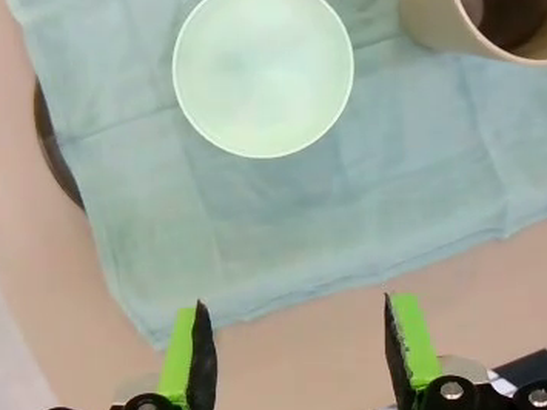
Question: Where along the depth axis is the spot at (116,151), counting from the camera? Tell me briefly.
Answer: Somewhere near 406 millimetres.

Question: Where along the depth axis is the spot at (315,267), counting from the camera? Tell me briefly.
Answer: Somewhere near 411 millimetres.

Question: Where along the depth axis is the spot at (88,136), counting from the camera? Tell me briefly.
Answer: Somewhere near 401 millimetres.

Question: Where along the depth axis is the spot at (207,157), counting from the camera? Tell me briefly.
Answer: Somewhere near 407 millimetres.

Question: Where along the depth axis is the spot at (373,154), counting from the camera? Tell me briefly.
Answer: Somewhere near 402 millimetres.

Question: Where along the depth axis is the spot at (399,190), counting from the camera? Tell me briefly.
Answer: Somewhere near 404 millimetres.

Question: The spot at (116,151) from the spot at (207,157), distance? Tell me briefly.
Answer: Looks like 69 millimetres.

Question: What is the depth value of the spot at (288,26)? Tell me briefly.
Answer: Roughly 379 millimetres.

